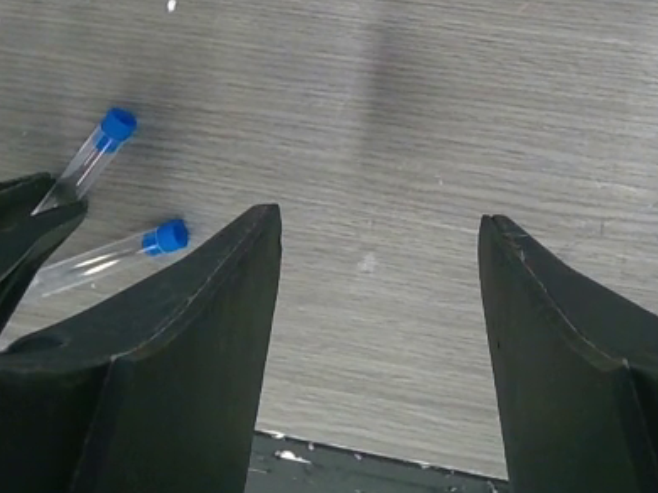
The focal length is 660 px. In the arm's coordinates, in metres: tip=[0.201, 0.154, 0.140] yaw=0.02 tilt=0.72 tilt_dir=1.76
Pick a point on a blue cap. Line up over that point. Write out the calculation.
Blue cap: pixel (167, 237)
Spot straight below the gripper: (425, 146)
Offset right in the image ≈ -0.109 m
Offset up in the image ≈ -0.041 m
Image right, in the arm's axes = (cos(yaw), sin(yaw)) = (cos(0.02), sin(0.02)) = (1.000, 0.020)
Image up, in the arm's axes = (-sin(yaw), cos(yaw)) = (-0.020, 1.000)
Move = offset right · image right + offset up · image up = -0.109 · (1.000, 0.020) + (-0.041) · (-0.020, 1.000) = (-0.108, -0.043) m
Goal = tip + move = (0.201, 0.154) + (-0.108, -0.043) = (0.093, 0.111) m
Length of the move = √((-0.108)² + (-0.043)²) = 0.116 m
Lined up already (within 0.02 m)? 0.116 ≥ 0.02, so no
